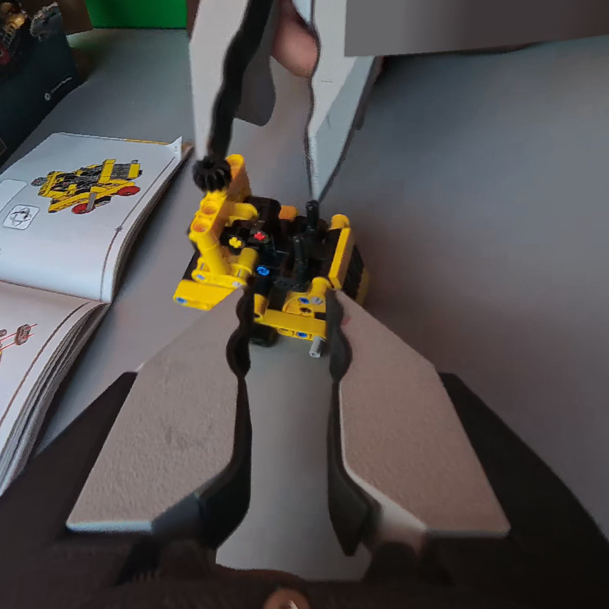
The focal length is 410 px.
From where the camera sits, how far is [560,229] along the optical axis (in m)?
0.209

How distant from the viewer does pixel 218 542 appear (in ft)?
0.235

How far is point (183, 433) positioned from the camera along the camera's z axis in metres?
0.077

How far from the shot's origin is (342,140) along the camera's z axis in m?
0.173

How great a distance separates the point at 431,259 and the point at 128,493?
0.176 meters

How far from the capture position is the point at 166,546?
60 mm

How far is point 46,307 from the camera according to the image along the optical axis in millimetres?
189

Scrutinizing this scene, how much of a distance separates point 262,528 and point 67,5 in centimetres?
38.5

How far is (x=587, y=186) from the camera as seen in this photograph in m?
0.223

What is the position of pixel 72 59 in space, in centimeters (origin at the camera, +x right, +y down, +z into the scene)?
(-16.4, -17.0, 29.4)

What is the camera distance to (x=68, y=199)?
227 millimetres

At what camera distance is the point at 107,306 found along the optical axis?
202 millimetres

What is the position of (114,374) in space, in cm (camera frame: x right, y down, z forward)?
(-8.8, 3.3, 18.4)

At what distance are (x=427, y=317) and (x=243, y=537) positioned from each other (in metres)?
0.120

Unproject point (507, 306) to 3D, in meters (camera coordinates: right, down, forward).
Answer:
(0.091, 0.002, 0.189)

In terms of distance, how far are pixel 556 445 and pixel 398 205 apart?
135 millimetres
